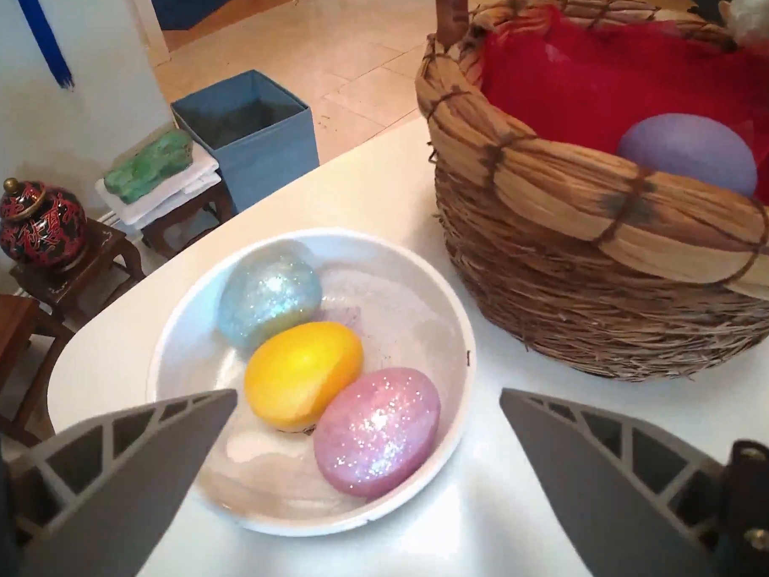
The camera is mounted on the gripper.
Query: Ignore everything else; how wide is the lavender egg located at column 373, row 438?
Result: 53 millimeters
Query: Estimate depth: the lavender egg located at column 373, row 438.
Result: 146 millimeters
